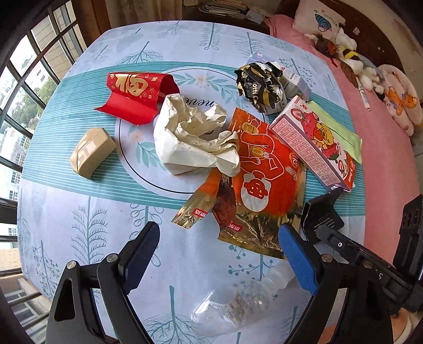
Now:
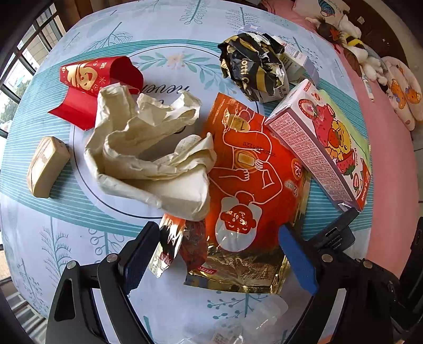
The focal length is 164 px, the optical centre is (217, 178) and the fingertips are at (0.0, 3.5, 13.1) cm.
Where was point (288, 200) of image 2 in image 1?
[289, 180]
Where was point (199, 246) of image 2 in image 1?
[227, 206]
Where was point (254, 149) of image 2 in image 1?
[262, 145]
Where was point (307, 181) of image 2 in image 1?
[303, 171]
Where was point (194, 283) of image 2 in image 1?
[225, 239]
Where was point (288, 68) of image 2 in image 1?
[286, 87]
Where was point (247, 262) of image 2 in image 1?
[261, 224]
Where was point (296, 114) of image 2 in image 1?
[289, 118]
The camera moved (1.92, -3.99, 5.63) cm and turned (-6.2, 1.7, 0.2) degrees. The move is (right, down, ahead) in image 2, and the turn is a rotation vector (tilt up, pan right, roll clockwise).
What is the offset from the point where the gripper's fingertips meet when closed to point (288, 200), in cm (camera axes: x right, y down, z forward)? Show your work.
Same point in image 1: (289, 180)
Lens distortion: small
With the camera's turn undone = (289, 180) rotated by (6.2, -1.7, -0.2) degrees = (284, 162)
Disparity in y = 162 - 200 = -38 px
Pixels from centre = 162 - 178 = -16 px
Depth = (focal length × move down - pixels from centre × move ahead) / disparity = (164 × (-3.99) - (-16) × 5.63) / (-38) = (-654.36 - (-90.08)) / (-38) = -564.28 / (-38) = 14.8 cm
Right of the camera ≈ 6.9 cm
Down from the camera ≈ 2.1 cm
From the fingertips = (right, down, depth) - fingertips = (6.9, 2.1, 14.8) - (0.0, 3.5, 13.1) = (6.9, -1.4, 1.7) cm
Between the fingers? no
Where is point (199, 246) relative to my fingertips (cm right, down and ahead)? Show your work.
Same point in image 1: (227, 206)
Lens distortion: too large to triangulate
Estimated depth ≈ 11.3 cm
Right of the camera ≈ -1.3 cm
Down from the camera ≈ 4.9 cm
From the fingertips = (right, down, depth) - fingertips = (-1.3, 4.9, 11.3) - (0.0, 3.5, 13.1) = (-1.3, 1.4, -1.8) cm
Between the fingers? yes
